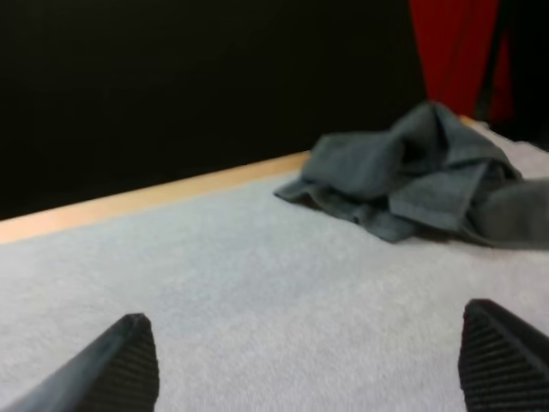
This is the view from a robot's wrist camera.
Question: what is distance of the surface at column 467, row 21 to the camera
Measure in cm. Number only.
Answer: 114.8

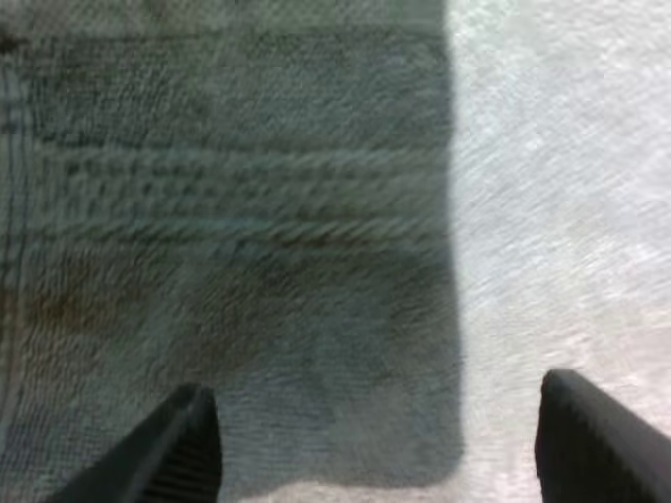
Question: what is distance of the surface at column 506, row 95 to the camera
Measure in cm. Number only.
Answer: 19.9

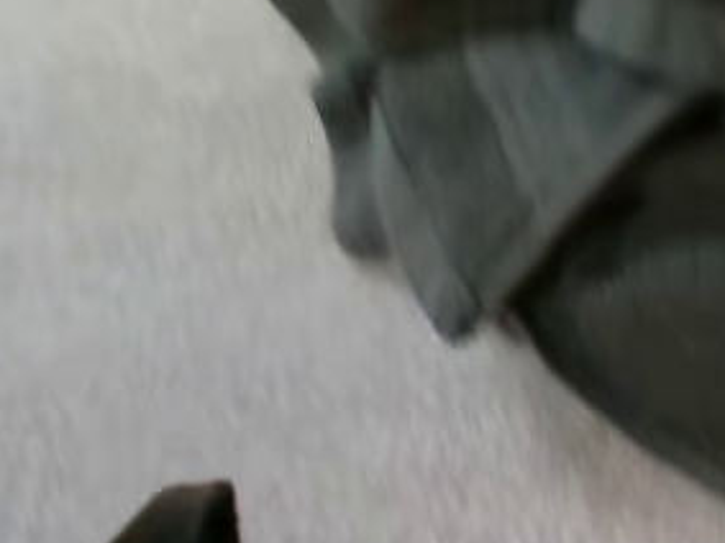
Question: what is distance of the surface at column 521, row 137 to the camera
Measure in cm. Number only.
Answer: 39.9

